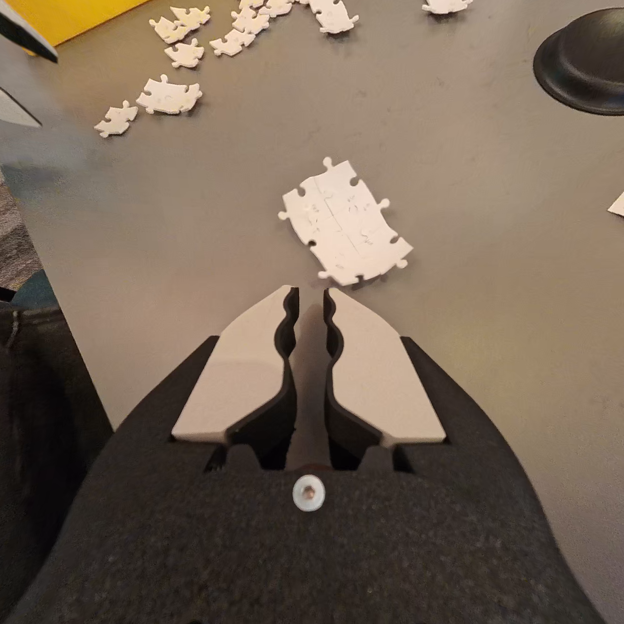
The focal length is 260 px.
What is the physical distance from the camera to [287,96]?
0.215 metres

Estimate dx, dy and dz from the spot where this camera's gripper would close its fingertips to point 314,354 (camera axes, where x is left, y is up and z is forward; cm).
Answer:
(-0.2, -3.5, 1.2)

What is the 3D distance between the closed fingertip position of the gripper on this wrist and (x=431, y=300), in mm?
73

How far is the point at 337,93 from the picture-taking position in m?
0.209

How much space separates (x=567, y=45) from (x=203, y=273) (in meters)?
0.295

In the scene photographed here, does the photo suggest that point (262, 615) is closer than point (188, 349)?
Yes

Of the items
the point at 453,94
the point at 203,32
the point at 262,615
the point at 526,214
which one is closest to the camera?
the point at 262,615

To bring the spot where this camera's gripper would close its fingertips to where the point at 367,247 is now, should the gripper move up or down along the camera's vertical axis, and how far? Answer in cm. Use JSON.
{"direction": "up", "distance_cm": 3.0}

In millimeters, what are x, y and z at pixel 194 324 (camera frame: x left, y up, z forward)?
(76, -8, 169)

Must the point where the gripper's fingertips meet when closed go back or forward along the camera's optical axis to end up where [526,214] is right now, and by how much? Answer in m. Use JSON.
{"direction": "forward", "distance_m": 0.020}

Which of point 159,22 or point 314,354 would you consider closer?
point 314,354

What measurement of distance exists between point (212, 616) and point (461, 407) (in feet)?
0.216

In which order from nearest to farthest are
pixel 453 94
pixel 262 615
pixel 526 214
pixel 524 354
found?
1. pixel 262 615
2. pixel 524 354
3. pixel 526 214
4. pixel 453 94

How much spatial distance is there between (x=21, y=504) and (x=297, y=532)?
0.559 feet

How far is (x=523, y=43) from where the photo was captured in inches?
7.91

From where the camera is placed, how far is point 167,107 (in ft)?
0.729

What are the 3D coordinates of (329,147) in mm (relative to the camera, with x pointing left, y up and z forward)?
(-13, 123, 196)

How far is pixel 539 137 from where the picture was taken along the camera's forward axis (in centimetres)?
17.7

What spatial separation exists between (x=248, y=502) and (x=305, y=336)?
11.3cm

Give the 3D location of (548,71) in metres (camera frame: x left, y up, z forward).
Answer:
(-0.167, 0.170, 0.185)

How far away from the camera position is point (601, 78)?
0.556ft

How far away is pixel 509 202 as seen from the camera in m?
0.167

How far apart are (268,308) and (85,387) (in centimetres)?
16.4

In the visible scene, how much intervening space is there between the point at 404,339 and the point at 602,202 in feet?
0.577

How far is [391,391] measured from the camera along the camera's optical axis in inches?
2.91

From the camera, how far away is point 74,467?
0.154m

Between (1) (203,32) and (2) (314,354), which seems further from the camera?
(1) (203,32)
